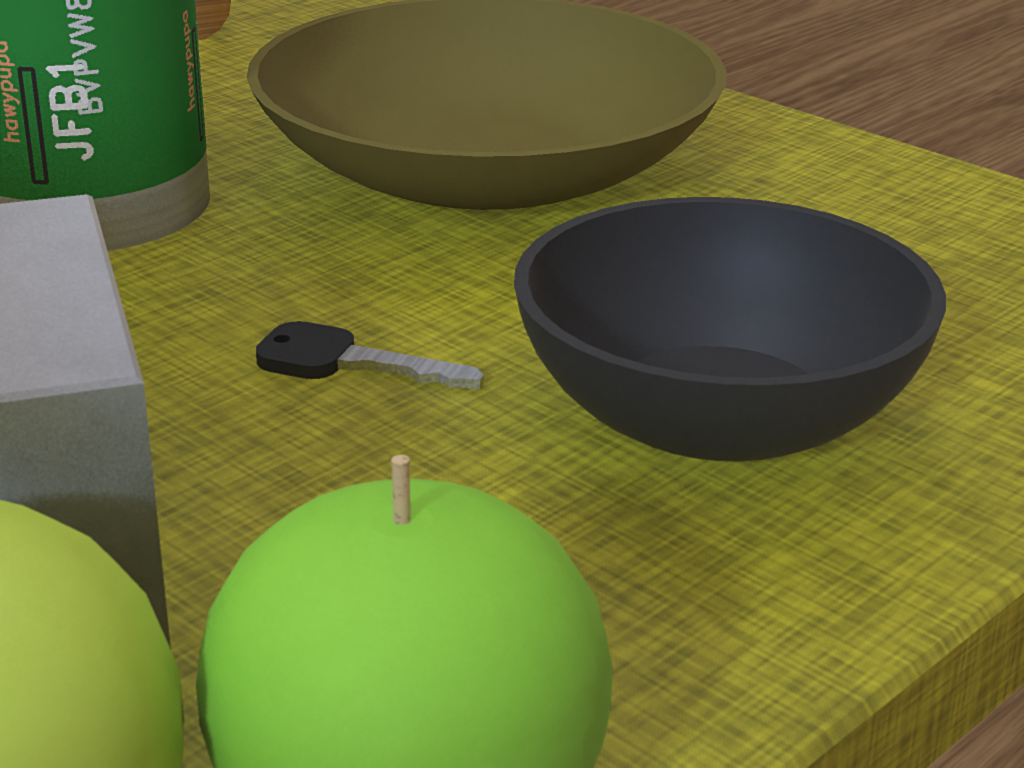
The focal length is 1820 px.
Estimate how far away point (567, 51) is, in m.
0.564
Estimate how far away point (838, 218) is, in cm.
41.8
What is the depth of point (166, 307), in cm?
44.7
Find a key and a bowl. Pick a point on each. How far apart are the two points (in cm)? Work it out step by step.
Key: at (339, 351), depth ≈ 42.0 cm
Bowl: at (727, 322), depth ≈ 42.5 cm
Difference across the image ≈ 9.0 cm
Depth difference = 42.5 − 42.0 = 0.5 cm
Distance = √(difference across the image² + depth difference²) = √(9.0² + 0.5²) = 9.0 cm
